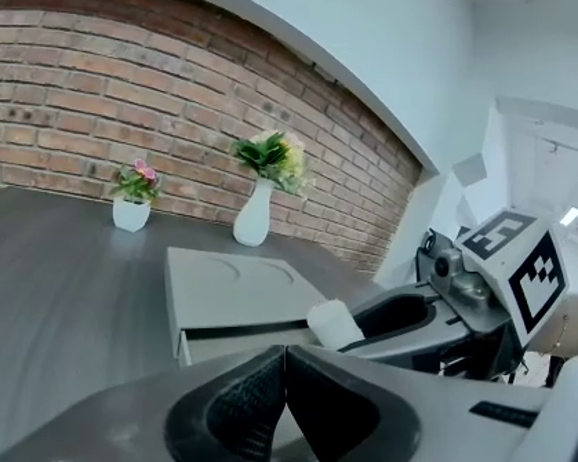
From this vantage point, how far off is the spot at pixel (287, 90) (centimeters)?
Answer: It's roughly 67.8cm from the lens.
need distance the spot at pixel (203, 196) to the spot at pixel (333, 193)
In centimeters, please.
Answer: I'd say 57.4cm.
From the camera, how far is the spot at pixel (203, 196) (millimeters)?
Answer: Roughly 660mm.
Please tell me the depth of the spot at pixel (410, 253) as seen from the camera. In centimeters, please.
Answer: The spot at pixel (410, 253) sits about 126.5cm away.
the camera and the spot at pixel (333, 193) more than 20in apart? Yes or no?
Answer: yes
